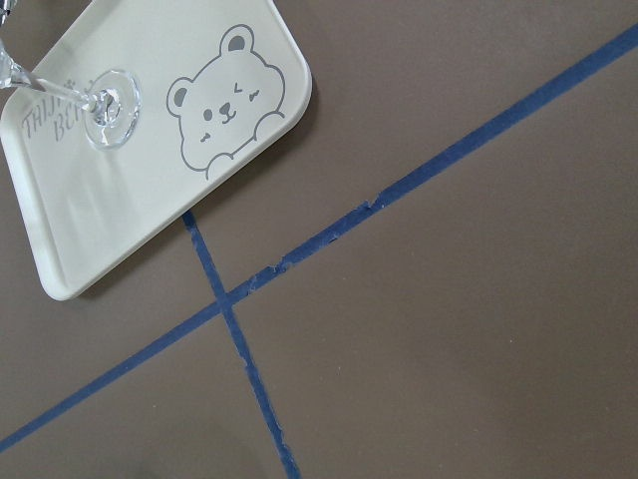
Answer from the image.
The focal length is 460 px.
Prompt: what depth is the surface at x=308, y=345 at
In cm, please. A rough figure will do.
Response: 30 centimetres.

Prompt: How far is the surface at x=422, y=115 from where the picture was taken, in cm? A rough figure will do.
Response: The depth is 28 centimetres.

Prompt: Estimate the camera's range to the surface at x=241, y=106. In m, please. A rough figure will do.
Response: The depth is 0.34 metres.

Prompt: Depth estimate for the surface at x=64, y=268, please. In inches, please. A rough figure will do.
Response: Close to 17 inches.

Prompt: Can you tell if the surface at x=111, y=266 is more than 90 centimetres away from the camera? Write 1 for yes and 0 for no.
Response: 0

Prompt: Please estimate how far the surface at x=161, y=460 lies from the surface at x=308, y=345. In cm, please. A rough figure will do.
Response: About 16 centimetres, straight-line.

